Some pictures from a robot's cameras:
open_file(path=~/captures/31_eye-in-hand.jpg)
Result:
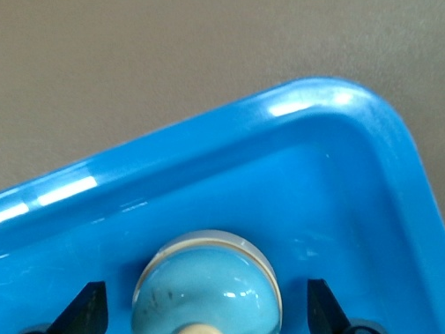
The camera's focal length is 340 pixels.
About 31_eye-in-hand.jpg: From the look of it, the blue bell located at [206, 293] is 0.122 meters from the camera.
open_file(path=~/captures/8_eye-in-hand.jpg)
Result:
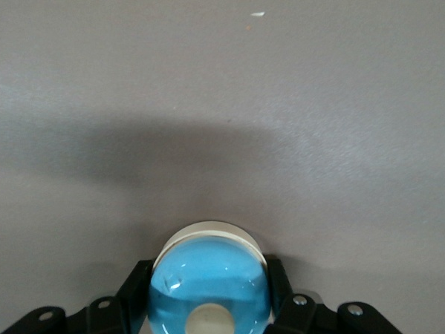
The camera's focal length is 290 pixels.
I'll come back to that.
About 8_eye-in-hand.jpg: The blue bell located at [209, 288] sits 0.122 meters from the camera.
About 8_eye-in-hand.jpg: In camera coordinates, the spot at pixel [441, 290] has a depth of 0.151 meters.
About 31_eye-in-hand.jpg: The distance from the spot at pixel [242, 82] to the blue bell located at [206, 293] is 0.092 meters.
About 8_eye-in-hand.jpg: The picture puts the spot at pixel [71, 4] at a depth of 0.149 meters.
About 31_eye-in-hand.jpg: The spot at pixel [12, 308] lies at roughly 0.160 meters from the camera.
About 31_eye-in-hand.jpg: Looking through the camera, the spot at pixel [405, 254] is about 0.129 meters away.
